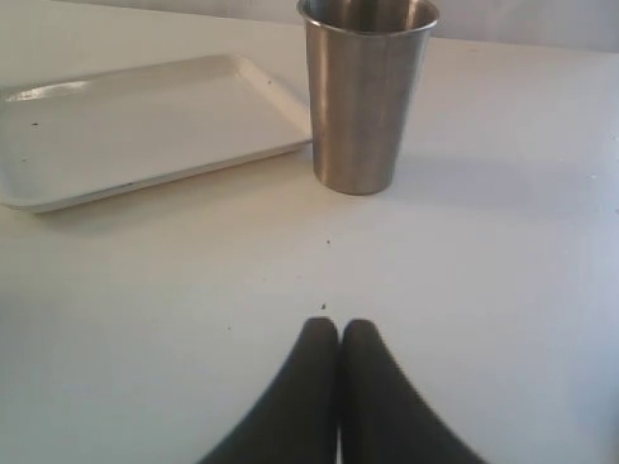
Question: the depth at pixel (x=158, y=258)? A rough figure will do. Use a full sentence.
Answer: Pixel (x=158, y=258) is at a depth of 40 cm.

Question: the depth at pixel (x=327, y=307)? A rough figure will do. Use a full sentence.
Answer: Pixel (x=327, y=307) is at a depth of 36 cm.

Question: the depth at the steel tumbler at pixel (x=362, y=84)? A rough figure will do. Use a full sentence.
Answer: The steel tumbler at pixel (x=362, y=84) is at a depth of 38 cm.

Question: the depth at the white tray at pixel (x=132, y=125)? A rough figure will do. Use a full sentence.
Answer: The white tray at pixel (x=132, y=125) is at a depth of 53 cm.

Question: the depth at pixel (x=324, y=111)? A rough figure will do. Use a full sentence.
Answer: Pixel (x=324, y=111) is at a depth of 41 cm.

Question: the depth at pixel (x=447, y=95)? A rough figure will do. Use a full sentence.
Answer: Pixel (x=447, y=95) is at a depth of 60 cm.

